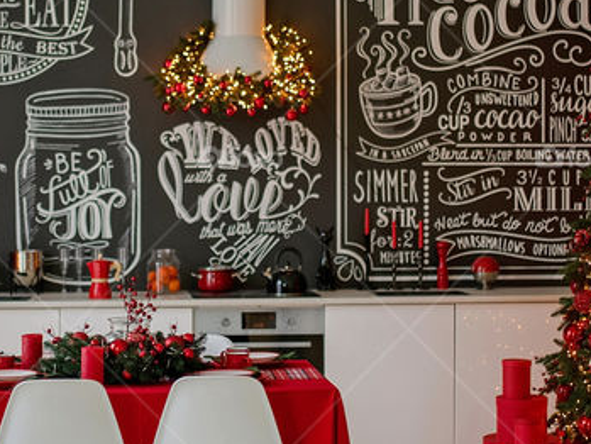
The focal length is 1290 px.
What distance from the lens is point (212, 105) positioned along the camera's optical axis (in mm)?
6448

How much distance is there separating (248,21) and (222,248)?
45.3 inches

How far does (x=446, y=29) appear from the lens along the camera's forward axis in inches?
261

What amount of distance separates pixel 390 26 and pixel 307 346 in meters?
1.71

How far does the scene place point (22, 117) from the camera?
6.39m

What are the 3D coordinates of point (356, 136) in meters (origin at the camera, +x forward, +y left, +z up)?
(6.60, -0.31, 0.44)

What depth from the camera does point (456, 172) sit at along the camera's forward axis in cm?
665

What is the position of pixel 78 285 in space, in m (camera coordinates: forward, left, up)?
(6.39, 1.09, -0.32)

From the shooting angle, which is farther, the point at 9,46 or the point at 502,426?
the point at 9,46

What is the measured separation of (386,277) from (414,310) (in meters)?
0.53

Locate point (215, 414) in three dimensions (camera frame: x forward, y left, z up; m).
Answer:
(3.85, 0.24, -0.57)

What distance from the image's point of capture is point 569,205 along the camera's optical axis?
6.70m

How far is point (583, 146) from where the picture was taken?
22.1 ft

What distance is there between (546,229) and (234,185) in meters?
1.62

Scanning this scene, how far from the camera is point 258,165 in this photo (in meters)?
6.54

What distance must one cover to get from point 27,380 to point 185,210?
2662 millimetres

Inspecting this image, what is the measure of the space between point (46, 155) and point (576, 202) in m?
2.71

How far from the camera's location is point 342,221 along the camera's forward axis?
659 cm

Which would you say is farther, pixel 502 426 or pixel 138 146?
pixel 138 146

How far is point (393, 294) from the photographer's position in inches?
251
